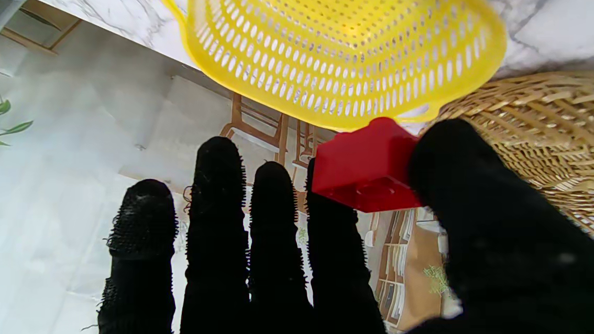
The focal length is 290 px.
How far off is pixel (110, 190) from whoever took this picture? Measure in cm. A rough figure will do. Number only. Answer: 50
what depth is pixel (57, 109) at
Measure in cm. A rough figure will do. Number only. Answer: 48
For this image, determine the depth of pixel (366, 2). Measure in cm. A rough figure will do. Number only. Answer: 20
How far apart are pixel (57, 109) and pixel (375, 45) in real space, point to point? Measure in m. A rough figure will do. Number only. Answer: 0.55
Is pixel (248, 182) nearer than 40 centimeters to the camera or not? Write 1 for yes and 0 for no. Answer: 0
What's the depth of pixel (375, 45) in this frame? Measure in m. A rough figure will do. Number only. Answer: 0.23
